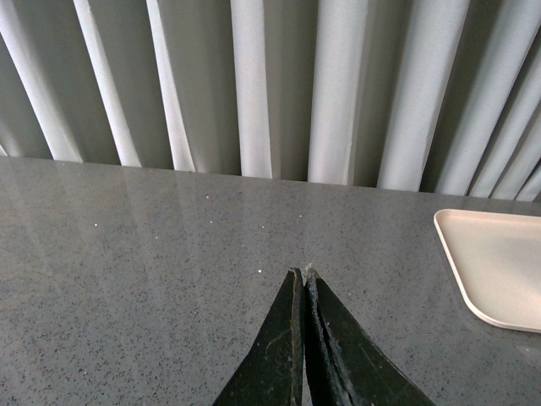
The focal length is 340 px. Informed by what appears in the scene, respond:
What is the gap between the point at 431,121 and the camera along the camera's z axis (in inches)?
20.75

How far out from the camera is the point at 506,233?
50.9 centimetres

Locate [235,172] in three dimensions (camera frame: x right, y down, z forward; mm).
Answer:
(-71, -74, 699)

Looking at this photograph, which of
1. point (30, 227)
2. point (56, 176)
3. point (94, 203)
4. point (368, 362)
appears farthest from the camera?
point (56, 176)

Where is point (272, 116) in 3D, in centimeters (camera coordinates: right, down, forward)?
(0.5, -15.5, 57.4)

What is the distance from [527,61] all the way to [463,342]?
404mm

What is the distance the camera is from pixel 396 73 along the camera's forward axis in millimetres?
535

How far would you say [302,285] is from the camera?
9.0cm

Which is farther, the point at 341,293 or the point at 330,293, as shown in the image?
the point at 341,293

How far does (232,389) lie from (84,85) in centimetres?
73.6

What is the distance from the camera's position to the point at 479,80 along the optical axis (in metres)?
0.50

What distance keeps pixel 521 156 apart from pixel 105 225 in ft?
2.22

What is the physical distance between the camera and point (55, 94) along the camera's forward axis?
2.047 ft

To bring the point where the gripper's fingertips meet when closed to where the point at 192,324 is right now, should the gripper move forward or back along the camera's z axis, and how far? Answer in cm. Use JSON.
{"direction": "forward", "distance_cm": 26.5}

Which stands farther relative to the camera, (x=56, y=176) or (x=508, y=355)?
(x=56, y=176)

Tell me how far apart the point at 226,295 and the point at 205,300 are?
2.4 cm

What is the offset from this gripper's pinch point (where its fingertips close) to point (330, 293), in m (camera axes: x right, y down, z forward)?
(0.007, 0.001, -0.015)

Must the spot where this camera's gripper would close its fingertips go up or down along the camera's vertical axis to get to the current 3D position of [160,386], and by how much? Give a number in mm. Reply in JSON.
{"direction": "down", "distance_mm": 143}

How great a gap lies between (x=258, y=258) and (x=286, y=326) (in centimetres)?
38.9

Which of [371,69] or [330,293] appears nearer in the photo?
[330,293]

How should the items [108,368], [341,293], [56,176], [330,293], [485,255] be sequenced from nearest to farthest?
[330,293], [108,368], [341,293], [485,255], [56,176]

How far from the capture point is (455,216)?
21.38 inches

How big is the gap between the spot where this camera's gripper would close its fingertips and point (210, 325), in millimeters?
294

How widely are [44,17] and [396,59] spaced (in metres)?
0.58

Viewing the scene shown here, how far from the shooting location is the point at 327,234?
50.5 centimetres

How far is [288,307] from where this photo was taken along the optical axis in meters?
0.08

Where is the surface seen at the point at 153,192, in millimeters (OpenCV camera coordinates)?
(-212, -28, 614)
